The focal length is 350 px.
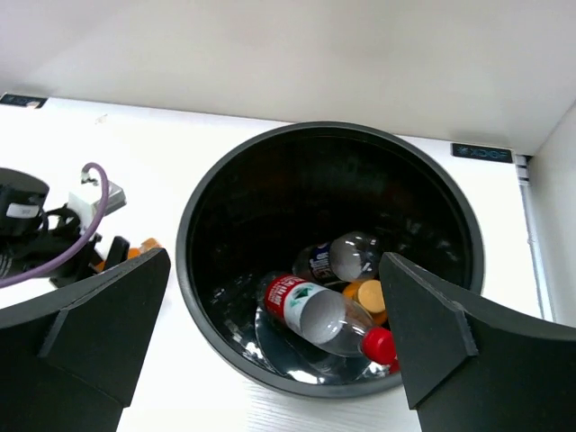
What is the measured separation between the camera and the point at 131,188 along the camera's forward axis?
2.133ft

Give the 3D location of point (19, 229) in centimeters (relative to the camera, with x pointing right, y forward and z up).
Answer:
(-27.6, 35.8, -0.9)

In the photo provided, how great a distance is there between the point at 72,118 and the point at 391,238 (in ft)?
2.380

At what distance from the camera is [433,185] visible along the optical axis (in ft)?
1.009

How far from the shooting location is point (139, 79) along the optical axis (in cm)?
70.2

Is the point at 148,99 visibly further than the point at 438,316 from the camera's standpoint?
Yes

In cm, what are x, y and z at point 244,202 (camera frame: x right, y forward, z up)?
(-4.6, 37.3, 2.0)

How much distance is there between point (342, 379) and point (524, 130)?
1.784ft

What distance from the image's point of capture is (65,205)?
1.409ft

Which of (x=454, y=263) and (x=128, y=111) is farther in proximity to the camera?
(x=128, y=111)

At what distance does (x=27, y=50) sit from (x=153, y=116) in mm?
267

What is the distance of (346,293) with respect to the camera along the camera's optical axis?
1.424 feet

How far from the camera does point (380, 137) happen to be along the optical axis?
1.055 feet

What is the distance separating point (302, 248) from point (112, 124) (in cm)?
51.8

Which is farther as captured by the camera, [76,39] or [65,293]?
[76,39]

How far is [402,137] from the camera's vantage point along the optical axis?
69.5 centimetres

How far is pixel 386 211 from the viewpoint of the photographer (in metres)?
0.385

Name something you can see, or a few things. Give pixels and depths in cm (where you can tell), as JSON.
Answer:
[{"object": "bin", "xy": [184, 243], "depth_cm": 28.0}, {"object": "plastic bottles", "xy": [326, 316], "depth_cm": 39.3}, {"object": "clear red-labelled bottle", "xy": [292, 301]}, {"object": "small orange cap", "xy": [369, 292], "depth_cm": 40.0}]
